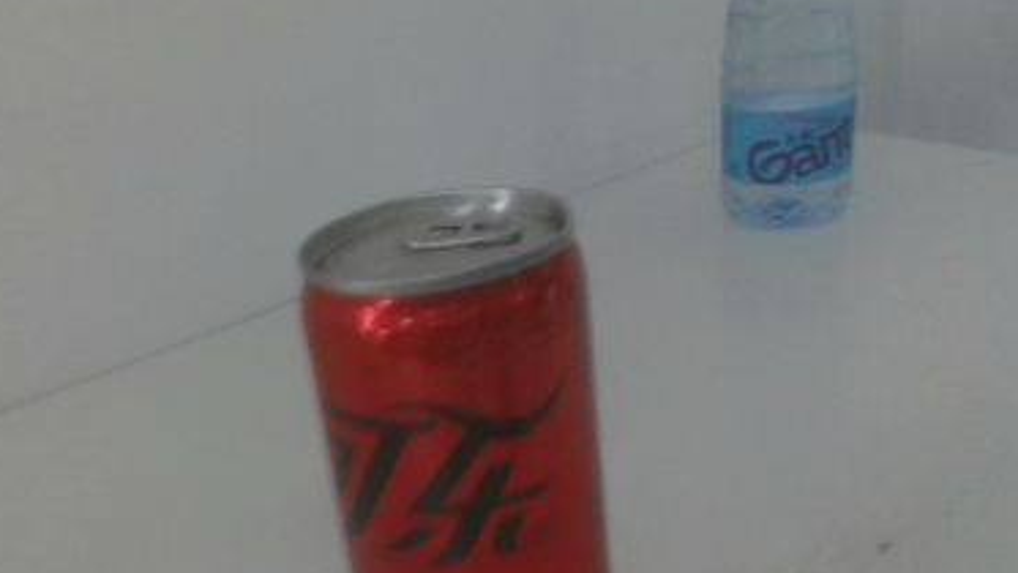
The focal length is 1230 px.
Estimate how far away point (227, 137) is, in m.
0.58
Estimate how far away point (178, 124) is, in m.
0.56
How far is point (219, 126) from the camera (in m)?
0.58
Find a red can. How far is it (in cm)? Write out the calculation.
Location: (473, 530)
Opposite edges: (347, 552), (605, 523)
Apparent span = sqrt((605 - 347)^2 + (552 - 523)^2) = 260 px
Real span: about 5.3 cm
Depth = focal length * real span / apparent span = 1230 * 5.3 / 260 = 25.1 cm
